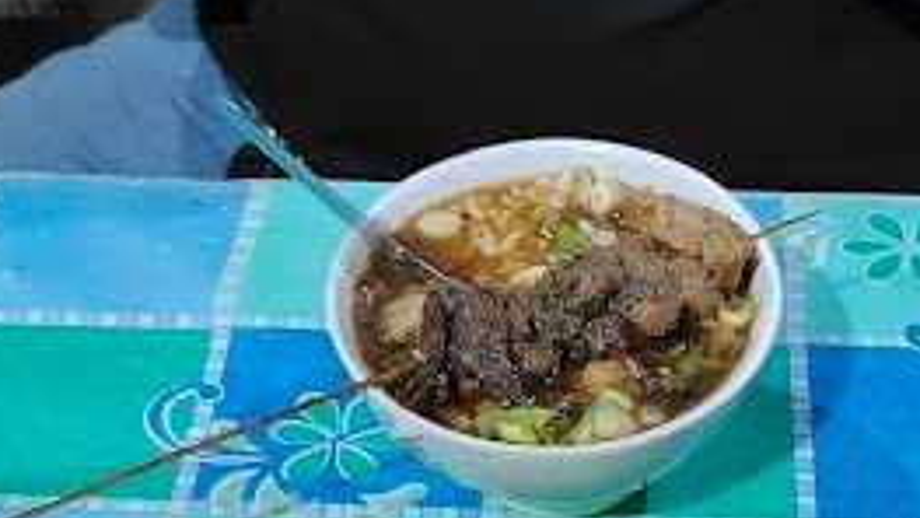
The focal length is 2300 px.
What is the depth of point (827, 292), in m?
0.737
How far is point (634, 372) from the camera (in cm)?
67.2
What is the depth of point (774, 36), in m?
0.841
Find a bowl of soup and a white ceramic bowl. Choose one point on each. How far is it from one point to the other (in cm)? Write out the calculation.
Bowl of soup: at (557, 316), depth ≈ 66.6 cm
White ceramic bowl: at (557, 463), depth ≈ 63.3 cm
Difference across the image ≈ 4.1 cm
Depth difference = 66.6 − 63.3 = 3.3 cm
Straight-line distance = √(difference across the image² + depth difference²) = √(4.1² + 3.3²) = 5.3 cm
